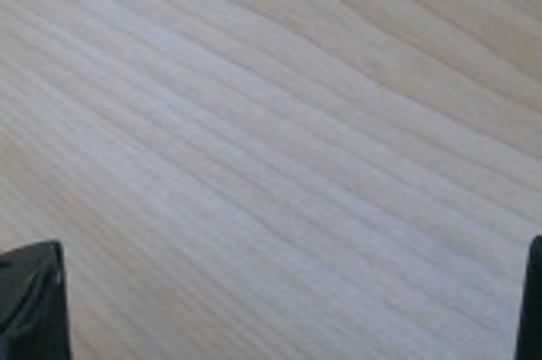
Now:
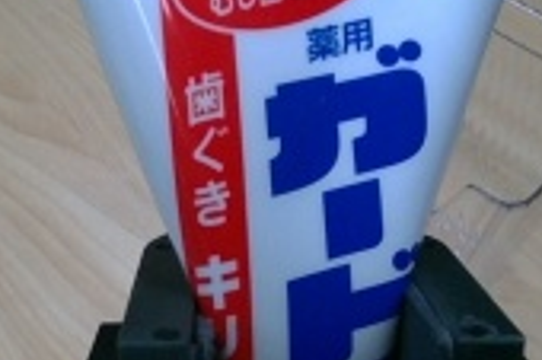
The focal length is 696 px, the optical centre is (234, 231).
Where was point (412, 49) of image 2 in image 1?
moved
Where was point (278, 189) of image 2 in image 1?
moved
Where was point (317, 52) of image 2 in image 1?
moved
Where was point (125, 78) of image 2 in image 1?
moved
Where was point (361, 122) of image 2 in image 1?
moved
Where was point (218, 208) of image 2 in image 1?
moved
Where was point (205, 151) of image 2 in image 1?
moved
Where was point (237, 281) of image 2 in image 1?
moved
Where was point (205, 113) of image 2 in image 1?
moved
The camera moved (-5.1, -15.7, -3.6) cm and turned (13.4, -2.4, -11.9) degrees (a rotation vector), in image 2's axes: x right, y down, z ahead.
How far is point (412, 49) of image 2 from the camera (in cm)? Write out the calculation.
Same point in image 1: it moved, so can't triangulate
Estimated depth: about 7.2 cm
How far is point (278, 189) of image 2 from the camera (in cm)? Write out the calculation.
Same point in image 1: it moved, so can't triangulate
Estimated depth: about 7.5 cm
